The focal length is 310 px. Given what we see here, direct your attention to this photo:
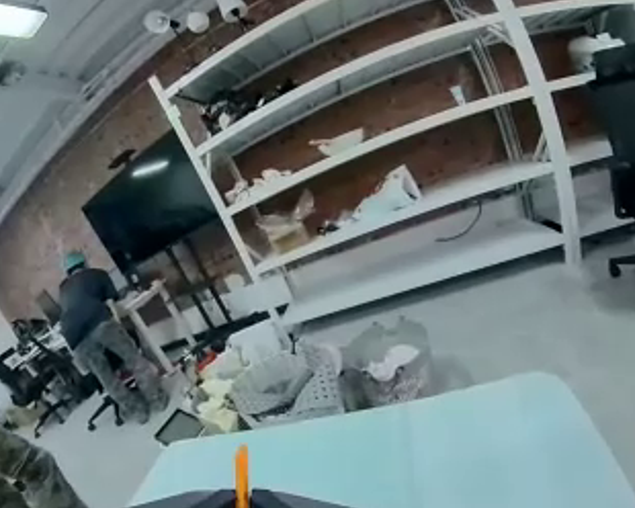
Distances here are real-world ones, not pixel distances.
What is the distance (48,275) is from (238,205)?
305.3 cm

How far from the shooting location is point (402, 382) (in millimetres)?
1026

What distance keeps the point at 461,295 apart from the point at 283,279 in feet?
4.310

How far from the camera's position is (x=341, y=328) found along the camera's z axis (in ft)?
6.852

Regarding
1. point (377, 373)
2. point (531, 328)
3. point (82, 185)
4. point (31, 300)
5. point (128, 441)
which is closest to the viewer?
point (377, 373)

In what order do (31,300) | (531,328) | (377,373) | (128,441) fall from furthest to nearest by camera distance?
1. (31,300)
2. (128,441)
3. (531,328)
4. (377,373)

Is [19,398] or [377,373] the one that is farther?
[19,398]

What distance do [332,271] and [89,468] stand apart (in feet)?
8.045

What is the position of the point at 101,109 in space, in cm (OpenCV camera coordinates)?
(-185.8, -145.3, 242.6)

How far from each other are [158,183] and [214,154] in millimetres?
484

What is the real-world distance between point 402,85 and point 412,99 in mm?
119

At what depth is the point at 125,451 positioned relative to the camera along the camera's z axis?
1.519 meters

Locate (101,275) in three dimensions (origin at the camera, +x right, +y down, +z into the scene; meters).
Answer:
(-1.459, 0.077, 1.809)

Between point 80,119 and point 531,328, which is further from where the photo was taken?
point 80,119

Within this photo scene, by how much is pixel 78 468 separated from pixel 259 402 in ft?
6.463

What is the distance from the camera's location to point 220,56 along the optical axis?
5.543ft

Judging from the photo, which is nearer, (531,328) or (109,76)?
(531,328)

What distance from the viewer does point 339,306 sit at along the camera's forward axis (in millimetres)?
2079

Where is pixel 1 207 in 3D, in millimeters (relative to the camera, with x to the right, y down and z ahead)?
(-3823, -885, 2752)

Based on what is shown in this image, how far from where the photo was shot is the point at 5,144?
2260mm

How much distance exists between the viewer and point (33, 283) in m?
3.072

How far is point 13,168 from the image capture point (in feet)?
8.675

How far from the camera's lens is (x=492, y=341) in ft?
4.654
